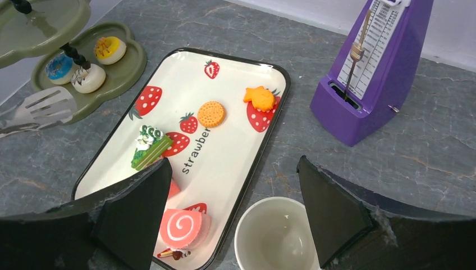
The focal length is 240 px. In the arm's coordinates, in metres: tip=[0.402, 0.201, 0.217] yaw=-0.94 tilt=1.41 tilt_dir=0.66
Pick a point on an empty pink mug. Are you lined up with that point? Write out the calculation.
Empty pink mug: pixel (277, 236)
Going straight down, the gripper lands at: (253, 204)
Gap right in the picture ≈ 0.020 m
Gap up in the picture ≈ -0.021 m
Picture right, in the arm's axes = (cos(yaw), sin(yaw)) = (cos(-0.94), sin(-0.94)) = (0.590, -0.808)
Picture up, in the arm's axes = (-sin(yaw), cos(yaw)) = (0.808, 0.590)
Move = gap right × picture right + gap up × picture up = 0.020 × (0.590, -0.808) + (-0.021) × (0.808, 0.590) = (-0.005, -0.029) m
Goal = tip + move = (0.402, 0.201) + (-0.005, -0.029) = (0.397, 0.172) m
Distance to move = √((-0.005)² + (-0.029)²) = 0.029 m
Lined up (within 0.02 m)? 0.029 ≥ 0.02, so no
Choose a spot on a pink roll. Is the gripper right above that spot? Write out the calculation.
Pink roll: pixel (182, 228)
Going straight down, the gripper lands at: (253, 204)
Gap right in the picture ≈ -0.097 m
Gap up in the picture ≈ -0.011 m
Picture right, in the arm's axes = (cos(yaw), sin(yaw)) = (cos(-0.94), sin(-0.94)) = (0.590, -0.808)
Picture up, in the arm's axes = (-sin(yaw), cos(yaw)) = (0.808, 0.590)
Move = gap right × picture right + gap up × picture up = -0.097 × (0.590, -0.808) + (-0.011) × (0.808, 0.590) = (-0.066, 0.072) m
Goal = tip + move = (0.402, 0.201) + (-0.066, 0.072) = (0.336, 0.273) m
Distance to move = √((-0.066)² + 0.072²) = 0.098 m
Lined up (within 0.02 m)? 0.098 ≥ 0.02, so no
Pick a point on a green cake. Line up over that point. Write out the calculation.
Green cake: pixel (148, 147)
Going straight down, the gripper lands at: (253, 204)
Gap right in the picture ≈ -0.167 m
Gap up in the picture ≈ 0.108 m
Picture right, in the arm's axes = (cos(yaw), sin(yaw)) = (cos(-0.94), sin(-0.94)) = (0.590, -0.808)
Picture up, in the arm's axes = (-sin(yaw), cos(yaw)) = (0.808, 0.590)
Move = gap right × picture right + gap up × picture up = -0.167 × (0.590, -0.808) + 0.108 × (0.808, 0.590) = (-0.011, 0.199) m
Goal = tip + move = (0.402, 0.201) + (-0.011, 0.199) = (0.391, 0.400) m
Distance to move = √((-0.011)² + 0.199²) = 0.199 m
Lined up already (within 0.02 m)? 0.199 ≥ 0.02, so no
